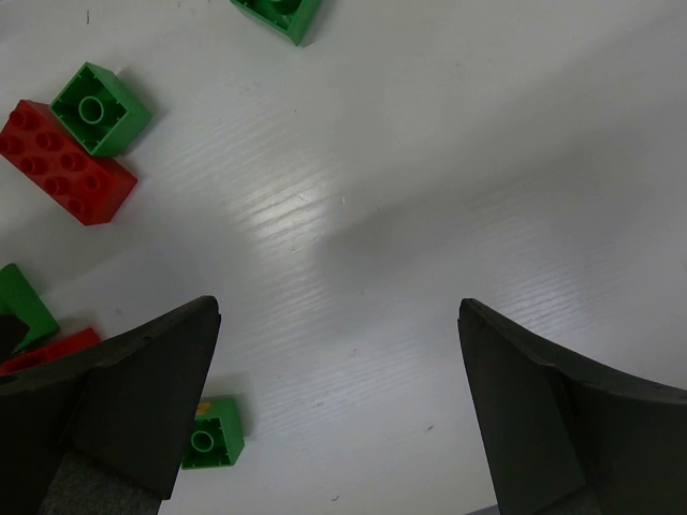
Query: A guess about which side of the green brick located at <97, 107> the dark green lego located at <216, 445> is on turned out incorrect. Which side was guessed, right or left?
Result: left
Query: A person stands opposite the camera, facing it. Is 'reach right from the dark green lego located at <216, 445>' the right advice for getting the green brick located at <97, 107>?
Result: yes
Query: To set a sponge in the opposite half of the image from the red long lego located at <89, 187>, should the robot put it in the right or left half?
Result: right
